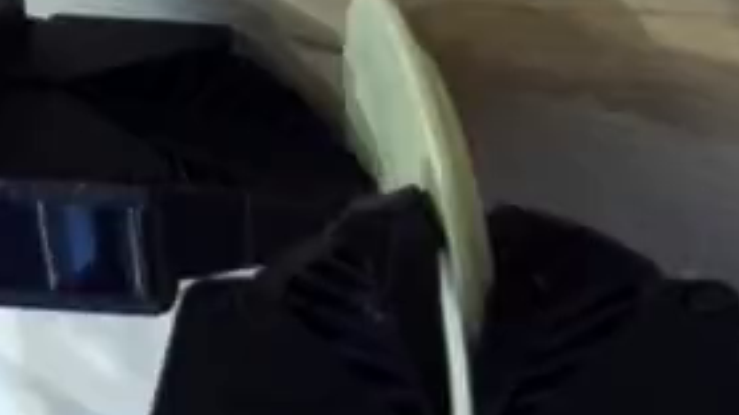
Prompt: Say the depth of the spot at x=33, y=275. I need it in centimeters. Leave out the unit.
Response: 23.1

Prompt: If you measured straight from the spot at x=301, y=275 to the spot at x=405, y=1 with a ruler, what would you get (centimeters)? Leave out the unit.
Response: 10.3

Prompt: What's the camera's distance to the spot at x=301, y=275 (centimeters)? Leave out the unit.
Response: 15.7

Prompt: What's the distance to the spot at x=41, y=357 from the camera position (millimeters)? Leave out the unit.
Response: 505

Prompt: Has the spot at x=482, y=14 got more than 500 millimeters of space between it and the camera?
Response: no

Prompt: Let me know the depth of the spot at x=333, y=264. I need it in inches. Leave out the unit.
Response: 6.3

